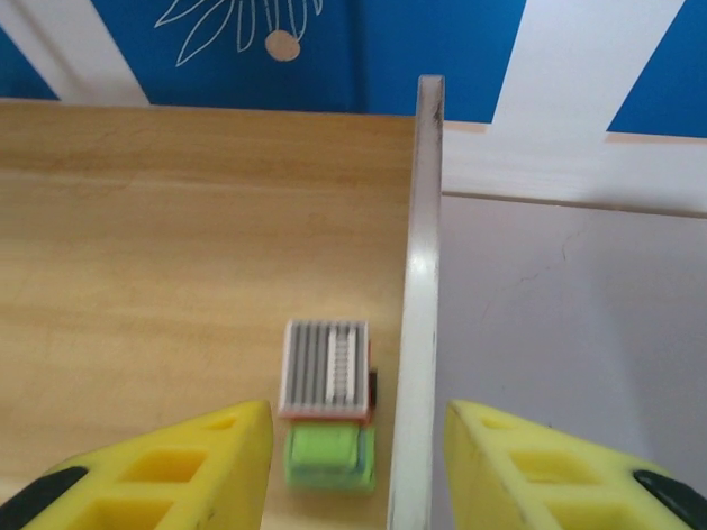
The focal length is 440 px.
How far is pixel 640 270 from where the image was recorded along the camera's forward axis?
0.545 meters

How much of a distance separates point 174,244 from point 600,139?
1.595ft

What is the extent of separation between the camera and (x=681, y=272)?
21.29 inches

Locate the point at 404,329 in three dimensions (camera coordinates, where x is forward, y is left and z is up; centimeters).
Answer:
(15.0, -1.7, -2.2)

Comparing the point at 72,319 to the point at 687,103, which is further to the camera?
the point at 687,103

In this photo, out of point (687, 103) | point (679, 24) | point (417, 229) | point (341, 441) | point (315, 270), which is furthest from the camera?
point (687, 103)

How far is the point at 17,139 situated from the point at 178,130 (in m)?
0.091

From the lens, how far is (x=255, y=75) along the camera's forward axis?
487 mm

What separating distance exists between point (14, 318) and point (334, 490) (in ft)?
0.504

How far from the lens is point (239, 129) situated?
0.763ft

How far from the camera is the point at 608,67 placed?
1.379 feet

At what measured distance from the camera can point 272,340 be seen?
0.577 feet

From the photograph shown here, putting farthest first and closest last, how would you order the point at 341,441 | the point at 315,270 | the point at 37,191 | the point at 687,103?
the point at 687,103
the point at 37,191
the point at 315,270
the point at 341,441

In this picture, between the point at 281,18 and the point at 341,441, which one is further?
the point at 281,18

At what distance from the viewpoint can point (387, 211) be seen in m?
0.203

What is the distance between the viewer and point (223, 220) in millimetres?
205

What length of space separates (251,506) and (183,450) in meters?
0.017

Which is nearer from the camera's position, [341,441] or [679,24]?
[341,441]

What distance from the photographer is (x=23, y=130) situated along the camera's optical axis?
242mm

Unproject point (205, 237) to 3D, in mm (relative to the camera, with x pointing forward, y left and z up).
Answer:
(201, 68, 13)

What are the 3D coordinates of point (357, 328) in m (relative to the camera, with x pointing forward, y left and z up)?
(0.138, -0.001, -0.020)

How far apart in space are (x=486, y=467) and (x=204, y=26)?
495 mm

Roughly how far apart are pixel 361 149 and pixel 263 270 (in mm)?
79
